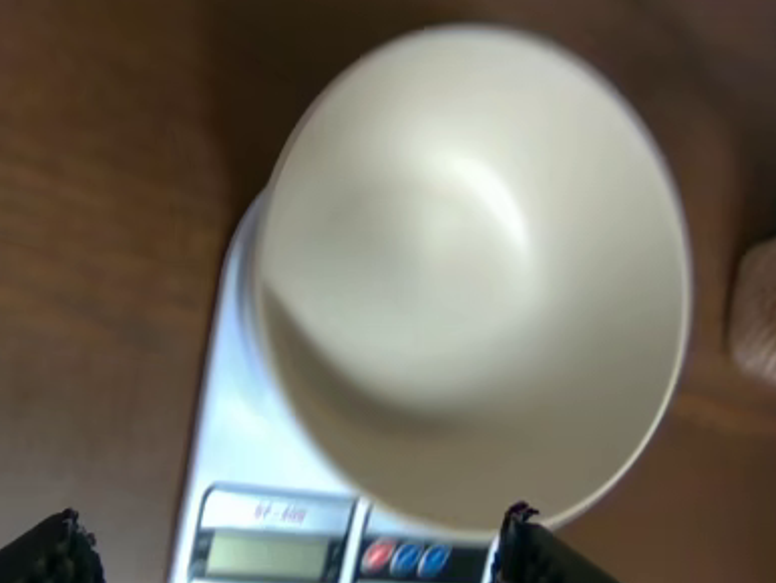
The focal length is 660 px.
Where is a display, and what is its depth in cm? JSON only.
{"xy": [248, 555], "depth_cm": 27.4}
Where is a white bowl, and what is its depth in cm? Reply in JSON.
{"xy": [471, 266], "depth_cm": 28.2}
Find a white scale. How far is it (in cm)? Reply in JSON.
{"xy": [298, 561], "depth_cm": 28.2}
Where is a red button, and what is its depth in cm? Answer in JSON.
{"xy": [378, 551], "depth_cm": 29.3}
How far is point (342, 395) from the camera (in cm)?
26.1
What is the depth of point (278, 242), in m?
0.25
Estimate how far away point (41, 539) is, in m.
0.08
